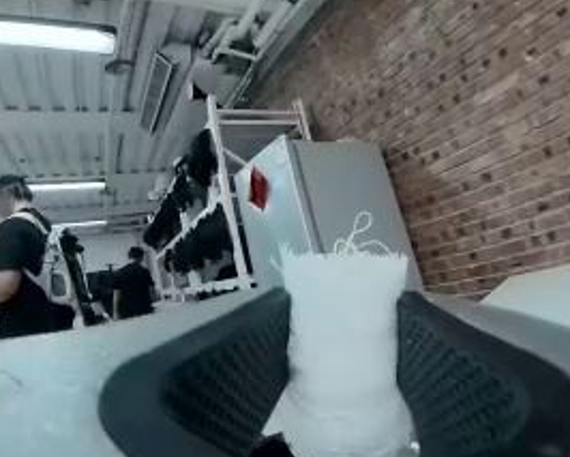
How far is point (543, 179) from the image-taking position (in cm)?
92.1

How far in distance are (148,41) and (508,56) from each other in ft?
8.37

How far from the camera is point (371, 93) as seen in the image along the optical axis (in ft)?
5.02

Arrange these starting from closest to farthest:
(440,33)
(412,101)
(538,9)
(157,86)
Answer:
(538,9) → (440,33) → (412,101) → (157,86)

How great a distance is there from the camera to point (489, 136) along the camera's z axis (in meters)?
1.05

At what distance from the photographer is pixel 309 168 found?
1.24 meters

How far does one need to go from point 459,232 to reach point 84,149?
4454 mm

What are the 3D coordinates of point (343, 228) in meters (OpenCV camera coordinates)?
(0.227, 0.004, 1.265)

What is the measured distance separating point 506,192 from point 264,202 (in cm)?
97.6

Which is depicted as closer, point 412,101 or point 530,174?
point 530,174

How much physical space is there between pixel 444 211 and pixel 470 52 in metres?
0.69

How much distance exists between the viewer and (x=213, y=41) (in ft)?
7.03

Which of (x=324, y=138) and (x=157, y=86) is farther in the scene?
(x=157, y=86)

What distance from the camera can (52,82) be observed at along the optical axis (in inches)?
99.76

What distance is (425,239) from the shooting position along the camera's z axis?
1.44 metres

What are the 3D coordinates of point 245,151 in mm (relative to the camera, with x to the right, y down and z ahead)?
(-260, -479, 2035)

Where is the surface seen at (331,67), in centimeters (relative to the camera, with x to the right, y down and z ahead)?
(25.9, -95.5, 176.2)

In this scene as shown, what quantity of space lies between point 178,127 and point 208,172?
5.337 ft

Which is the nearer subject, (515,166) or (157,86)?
(515,166)

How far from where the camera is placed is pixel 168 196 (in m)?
2.57

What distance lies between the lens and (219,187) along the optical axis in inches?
65.65

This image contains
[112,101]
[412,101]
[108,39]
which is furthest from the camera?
[112,101]

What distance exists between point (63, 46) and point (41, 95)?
1459 millimetres
